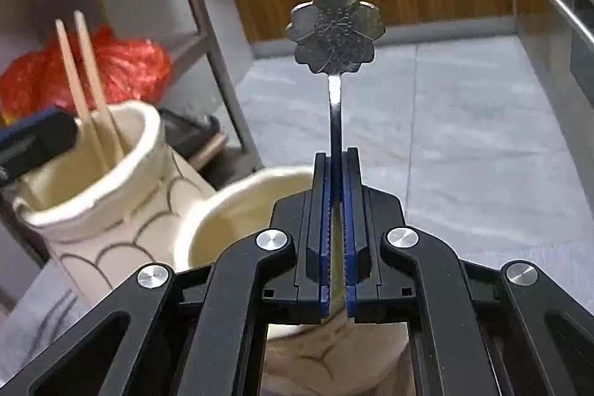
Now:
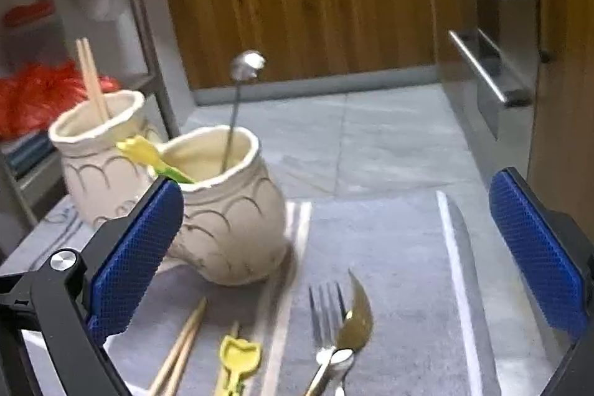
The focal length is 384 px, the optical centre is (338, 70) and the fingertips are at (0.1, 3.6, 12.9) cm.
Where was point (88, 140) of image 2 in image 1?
[66, 222]
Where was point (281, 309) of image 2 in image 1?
out of view
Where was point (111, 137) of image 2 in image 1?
[104, 214]
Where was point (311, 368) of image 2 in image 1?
out of view
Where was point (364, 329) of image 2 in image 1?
out of view
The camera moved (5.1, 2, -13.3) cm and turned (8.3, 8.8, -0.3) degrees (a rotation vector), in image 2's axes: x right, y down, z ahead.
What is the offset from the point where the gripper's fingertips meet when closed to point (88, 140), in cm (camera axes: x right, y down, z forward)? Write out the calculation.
In image 1: (66, 222)
Lens distortion: too large to triangulate
Estimated depth ~ 21.0 cm
Right of the camera ~ -16.4 cm
Down from the camera ~ 4.6 cm
From the fingertips = (right, down, depth) - fingertips = (-16.4, 4.6, 21.0) - (0.1, 3.6, 12.9) = (-16.5, 1.0, 8.1) cm
Would the fingertips close on that exact spot? no
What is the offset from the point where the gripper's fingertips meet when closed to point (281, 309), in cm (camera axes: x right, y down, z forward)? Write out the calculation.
In image 1: out of view, so can't triangulate
Estimated depth ~ 22.2 cm
Right of the camera ~ -3.9 cm
Down from the camera ~ 16.2 cm
From the fingertips = (right, down, depth) - fingertips = (-3.9, 16.2, 22.2) - (0.1, 3.6, 12.9) = (-4.0, 12.6, 9.3) cm
Would the fingertips close on that exact spot? no
